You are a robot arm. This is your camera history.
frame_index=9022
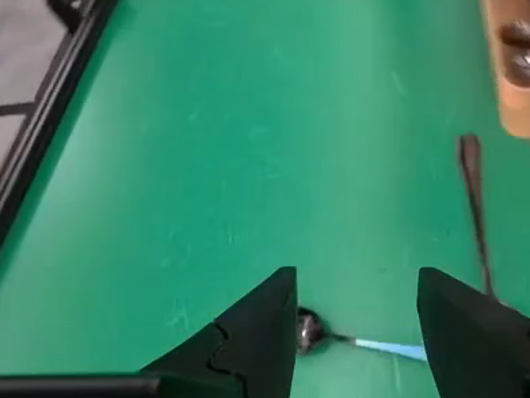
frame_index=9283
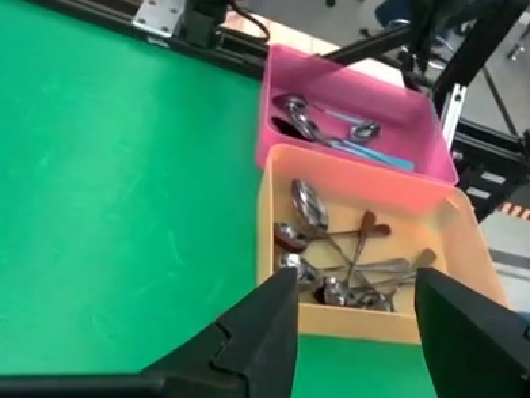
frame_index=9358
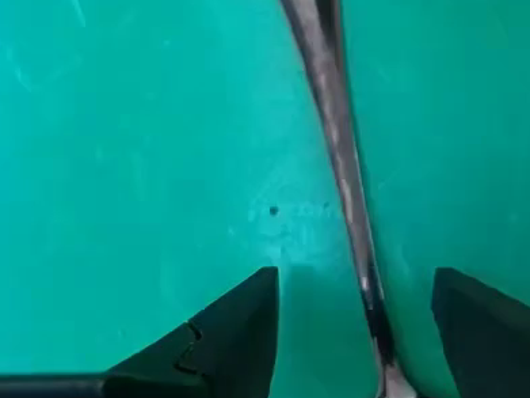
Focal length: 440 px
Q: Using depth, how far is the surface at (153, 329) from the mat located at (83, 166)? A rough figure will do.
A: 5 centimetres
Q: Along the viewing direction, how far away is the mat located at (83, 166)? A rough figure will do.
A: 14 centimetres
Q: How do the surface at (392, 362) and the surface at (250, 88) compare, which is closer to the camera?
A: the surface at (392, 362)
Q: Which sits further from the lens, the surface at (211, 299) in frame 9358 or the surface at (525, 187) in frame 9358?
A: the surface at (211, 299) in frame 9358
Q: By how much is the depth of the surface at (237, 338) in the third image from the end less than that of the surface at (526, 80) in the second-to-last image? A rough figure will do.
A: 307 centimetres
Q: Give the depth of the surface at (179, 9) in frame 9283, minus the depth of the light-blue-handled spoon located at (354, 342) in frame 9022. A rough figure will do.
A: 34 centimetres
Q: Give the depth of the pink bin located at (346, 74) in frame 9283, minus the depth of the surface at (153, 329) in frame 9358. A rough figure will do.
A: 49 centimetres
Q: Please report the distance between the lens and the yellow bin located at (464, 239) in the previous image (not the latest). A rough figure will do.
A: 49 centimetres
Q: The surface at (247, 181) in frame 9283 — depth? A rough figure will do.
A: 50 centimetres
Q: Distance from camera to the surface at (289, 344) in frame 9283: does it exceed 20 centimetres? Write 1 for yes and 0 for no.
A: 0
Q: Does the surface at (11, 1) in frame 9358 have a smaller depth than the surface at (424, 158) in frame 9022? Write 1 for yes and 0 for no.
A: 1
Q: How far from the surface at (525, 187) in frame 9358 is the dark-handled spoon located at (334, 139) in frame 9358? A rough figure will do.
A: 5 centimetres
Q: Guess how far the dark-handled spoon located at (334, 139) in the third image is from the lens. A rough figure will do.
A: 11 centimetres
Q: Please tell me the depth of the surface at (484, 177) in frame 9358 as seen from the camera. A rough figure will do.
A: 10 centimetres
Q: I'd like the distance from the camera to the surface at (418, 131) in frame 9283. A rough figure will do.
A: 62 centimetres
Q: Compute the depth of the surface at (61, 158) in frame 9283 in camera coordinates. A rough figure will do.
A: 45 centimetres
